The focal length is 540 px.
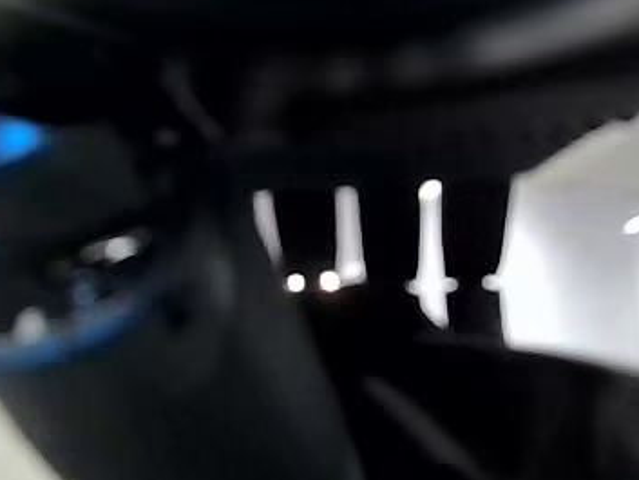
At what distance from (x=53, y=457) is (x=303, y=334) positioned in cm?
3.3

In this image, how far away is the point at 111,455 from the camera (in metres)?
0.065

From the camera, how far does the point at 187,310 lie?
60 mm

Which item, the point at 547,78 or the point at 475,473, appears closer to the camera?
the point at 547,78

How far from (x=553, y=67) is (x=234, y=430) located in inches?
2.17

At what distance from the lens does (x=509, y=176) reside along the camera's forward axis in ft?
0.275

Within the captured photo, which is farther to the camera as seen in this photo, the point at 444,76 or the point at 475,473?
the point at 475,473

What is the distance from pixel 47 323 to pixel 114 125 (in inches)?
0.89

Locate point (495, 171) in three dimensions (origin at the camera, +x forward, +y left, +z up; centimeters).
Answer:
(7.9, -2.6, 1.0)

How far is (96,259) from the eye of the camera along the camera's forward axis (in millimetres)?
63

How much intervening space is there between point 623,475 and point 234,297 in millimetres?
76

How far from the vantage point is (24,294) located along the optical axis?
6.4cm

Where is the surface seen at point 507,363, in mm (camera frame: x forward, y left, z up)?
(102, -37, -24)

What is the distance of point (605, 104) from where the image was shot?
0.061 metres

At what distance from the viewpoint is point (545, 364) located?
0.337ft

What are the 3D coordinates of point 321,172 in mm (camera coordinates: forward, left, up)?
(72, 0, 9)

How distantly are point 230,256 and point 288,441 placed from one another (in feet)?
0.086

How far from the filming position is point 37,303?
0.064 meters

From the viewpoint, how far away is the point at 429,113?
0.060m

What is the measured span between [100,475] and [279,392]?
24 millimetres
